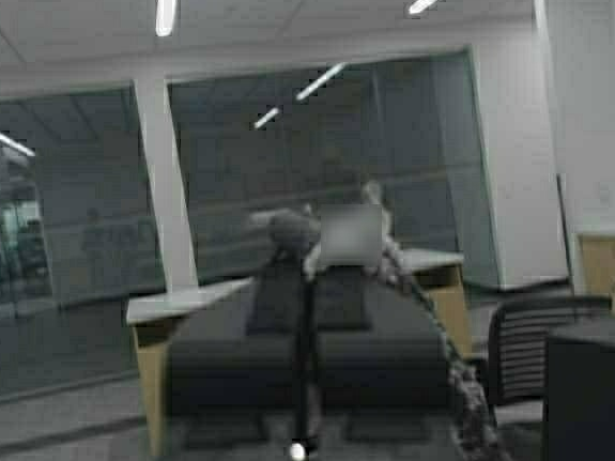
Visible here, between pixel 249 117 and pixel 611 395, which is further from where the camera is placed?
pixel 249 117

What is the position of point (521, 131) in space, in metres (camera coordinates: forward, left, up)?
(5.291, -1.683, 0.785)

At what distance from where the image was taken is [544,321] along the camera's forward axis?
6.873 ft

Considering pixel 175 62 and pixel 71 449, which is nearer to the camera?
pixel 71 449

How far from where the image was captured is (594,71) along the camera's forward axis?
4387 millimetres

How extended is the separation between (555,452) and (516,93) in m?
5.283

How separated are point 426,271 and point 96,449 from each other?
2017 millimetres

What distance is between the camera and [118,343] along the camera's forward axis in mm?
5779

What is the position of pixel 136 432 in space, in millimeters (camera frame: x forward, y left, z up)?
(3912, 963, -1142)

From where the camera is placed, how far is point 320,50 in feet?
16.890

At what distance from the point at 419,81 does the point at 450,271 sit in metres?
2.574

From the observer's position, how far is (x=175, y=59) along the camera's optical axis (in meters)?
5.006

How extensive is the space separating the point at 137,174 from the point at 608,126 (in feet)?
11.861

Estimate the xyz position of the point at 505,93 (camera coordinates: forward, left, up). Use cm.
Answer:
(526.8, -155.0, 107.7)

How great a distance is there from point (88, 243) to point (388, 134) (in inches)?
103.07

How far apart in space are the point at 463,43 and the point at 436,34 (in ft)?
0.716

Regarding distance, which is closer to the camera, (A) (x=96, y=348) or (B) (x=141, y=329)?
(B) (x=141, y=329)

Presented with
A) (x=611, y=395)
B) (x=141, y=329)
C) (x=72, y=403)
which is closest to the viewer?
(x=611, y=395)

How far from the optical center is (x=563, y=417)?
35.4cm

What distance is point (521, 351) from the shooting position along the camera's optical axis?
78.89 inches

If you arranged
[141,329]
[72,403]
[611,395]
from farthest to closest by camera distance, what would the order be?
[72,403]
[141,329]
[611,395]

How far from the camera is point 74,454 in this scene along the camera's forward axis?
3.723 m

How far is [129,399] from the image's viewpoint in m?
4.598
